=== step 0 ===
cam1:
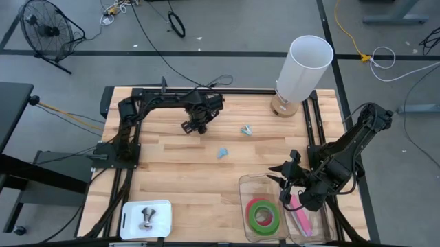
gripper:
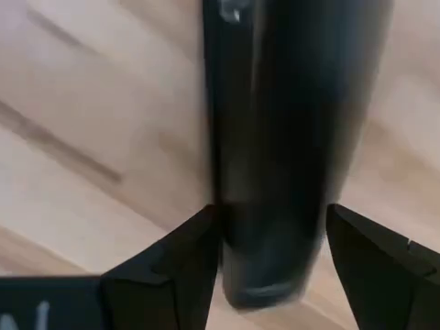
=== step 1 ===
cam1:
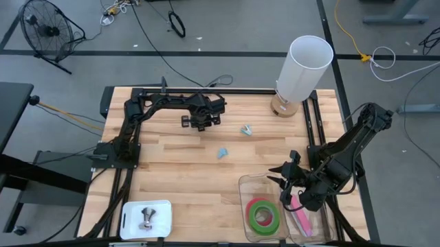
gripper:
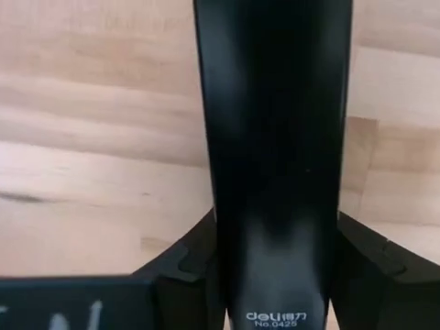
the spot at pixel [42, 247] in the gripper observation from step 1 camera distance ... 118 mm
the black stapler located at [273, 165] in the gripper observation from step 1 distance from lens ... 64 mm
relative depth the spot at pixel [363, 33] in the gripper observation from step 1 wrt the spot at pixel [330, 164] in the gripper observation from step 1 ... 21 mm
